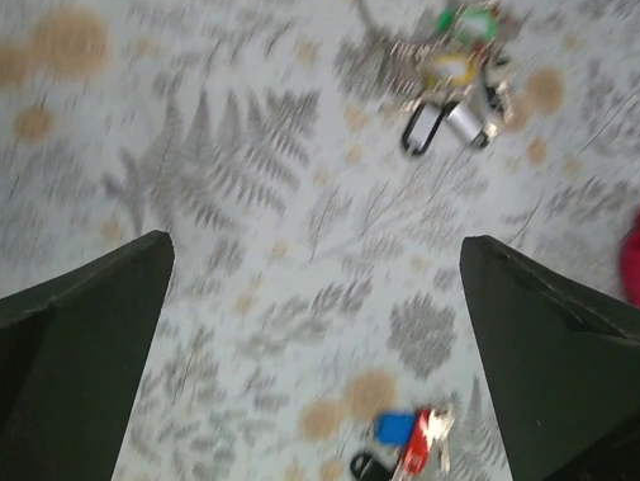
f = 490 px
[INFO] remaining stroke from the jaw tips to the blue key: 11 millimeters
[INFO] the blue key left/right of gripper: Right
